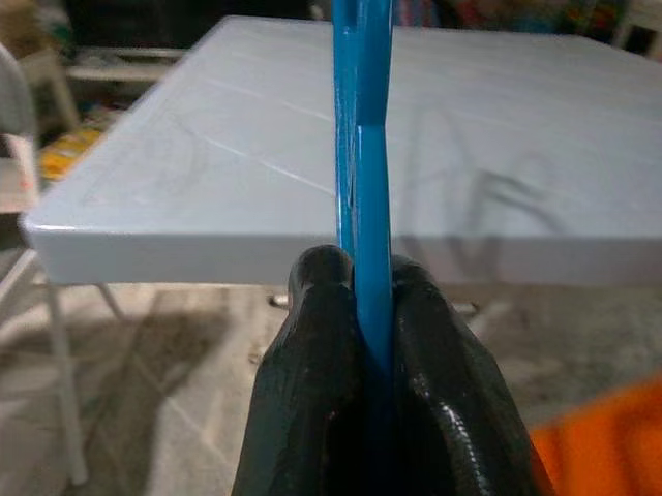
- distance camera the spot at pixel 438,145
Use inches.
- About 13.6 in from the camera.
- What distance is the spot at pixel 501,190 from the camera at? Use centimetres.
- I'd estimate 29.1 cm.
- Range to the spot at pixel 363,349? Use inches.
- 2.7 in, roughly.
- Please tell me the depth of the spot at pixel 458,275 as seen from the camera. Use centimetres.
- Roughly 25.5 cm from the viewpoint.
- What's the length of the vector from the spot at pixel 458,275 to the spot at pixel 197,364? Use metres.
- They're about 0.898 m apart.
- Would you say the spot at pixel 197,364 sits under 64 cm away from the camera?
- No.
